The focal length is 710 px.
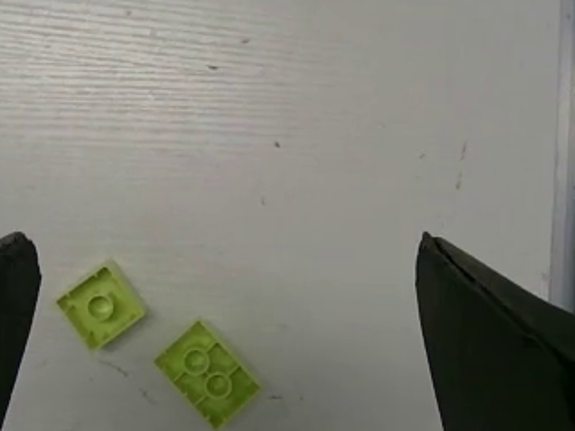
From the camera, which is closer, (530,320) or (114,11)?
(530,320)

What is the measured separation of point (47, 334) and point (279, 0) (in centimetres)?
21.0

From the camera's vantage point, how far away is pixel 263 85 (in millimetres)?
367

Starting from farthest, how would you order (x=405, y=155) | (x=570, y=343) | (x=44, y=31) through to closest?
(x=405, y=155) → (x=44, y=31) → (x=570, y=343)

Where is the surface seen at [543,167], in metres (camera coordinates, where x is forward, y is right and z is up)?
(0.393, 0.141, 0.027)

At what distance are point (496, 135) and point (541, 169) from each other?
3.2cm

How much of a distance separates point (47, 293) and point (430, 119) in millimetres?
220

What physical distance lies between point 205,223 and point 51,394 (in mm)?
116

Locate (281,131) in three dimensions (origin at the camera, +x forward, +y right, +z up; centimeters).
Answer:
(36.9, -0.3, 4.4)

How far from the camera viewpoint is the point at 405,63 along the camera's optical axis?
37.8 cm

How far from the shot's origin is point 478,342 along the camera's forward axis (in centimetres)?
11.3

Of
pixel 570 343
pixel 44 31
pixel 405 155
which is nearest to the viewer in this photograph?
pixel 570 343

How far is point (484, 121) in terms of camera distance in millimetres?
386

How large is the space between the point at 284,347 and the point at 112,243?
0.104m

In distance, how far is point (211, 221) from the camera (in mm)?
365

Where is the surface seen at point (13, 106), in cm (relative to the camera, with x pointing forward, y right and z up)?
(34.7, -13.9, 5.5)

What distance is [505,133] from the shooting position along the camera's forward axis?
15.29 inches

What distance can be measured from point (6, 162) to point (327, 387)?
202 mm

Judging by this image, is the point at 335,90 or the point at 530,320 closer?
the point at 530,320

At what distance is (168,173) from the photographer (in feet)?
1.182

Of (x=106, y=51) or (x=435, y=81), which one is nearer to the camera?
(x=106, y=51)

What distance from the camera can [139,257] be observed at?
360mm

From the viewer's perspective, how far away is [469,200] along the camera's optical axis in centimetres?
38.6
